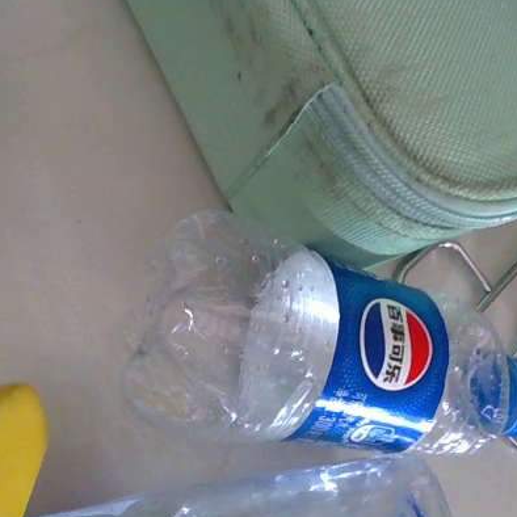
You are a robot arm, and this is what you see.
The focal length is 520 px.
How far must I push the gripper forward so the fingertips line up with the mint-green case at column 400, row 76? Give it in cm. 6.6 centimeters
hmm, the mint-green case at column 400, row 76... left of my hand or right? right
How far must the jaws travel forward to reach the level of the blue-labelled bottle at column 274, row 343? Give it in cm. 3.5 centimeters
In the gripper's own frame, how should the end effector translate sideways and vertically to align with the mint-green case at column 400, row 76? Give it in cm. right: 2.6 centimeters / up: 4.7 centimeters
